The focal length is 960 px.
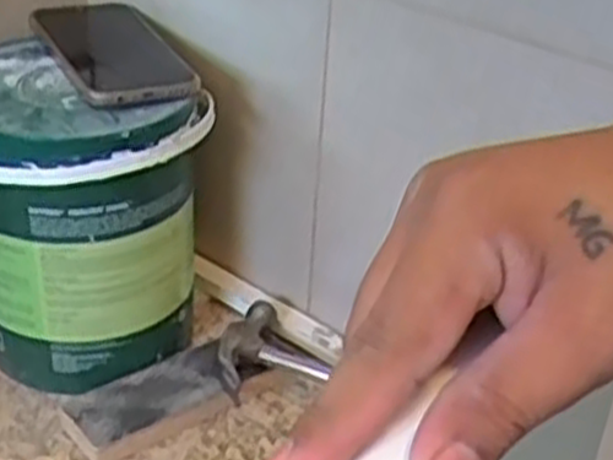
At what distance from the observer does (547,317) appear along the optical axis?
0.778 ft

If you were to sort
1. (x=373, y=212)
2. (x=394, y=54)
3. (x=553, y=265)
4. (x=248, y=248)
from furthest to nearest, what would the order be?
(x=248, y=248) > (x=373, y=212) > (x=394, y=54) > (x=553, y=265)

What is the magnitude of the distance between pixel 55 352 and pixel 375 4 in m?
0.339

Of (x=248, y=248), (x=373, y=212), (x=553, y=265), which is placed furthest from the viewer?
(x=248, y=248)

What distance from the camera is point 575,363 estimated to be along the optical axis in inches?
9.18

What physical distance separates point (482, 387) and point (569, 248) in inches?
1.63

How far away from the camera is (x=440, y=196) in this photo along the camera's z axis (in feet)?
0.799

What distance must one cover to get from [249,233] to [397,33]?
0.246 meters

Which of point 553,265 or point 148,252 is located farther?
point 148,252

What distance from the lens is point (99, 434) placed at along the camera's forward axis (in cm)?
67.3

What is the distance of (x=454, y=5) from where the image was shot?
0.646 meters

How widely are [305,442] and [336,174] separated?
0.489 m

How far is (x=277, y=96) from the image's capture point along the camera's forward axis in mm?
717

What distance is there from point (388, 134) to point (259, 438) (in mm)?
239

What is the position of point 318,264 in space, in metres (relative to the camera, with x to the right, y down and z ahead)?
(0.009, 0.028, 0.777)

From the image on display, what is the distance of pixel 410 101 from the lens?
0.652 metres

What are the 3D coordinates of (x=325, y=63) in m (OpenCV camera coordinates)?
(0.013, -0.117, 0.680)

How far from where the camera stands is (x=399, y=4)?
0.618 metres

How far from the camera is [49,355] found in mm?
715

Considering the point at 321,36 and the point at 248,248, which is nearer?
the point at 321,36

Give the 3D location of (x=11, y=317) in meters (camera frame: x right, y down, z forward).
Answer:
(-0.213, 0.063, 0.704)
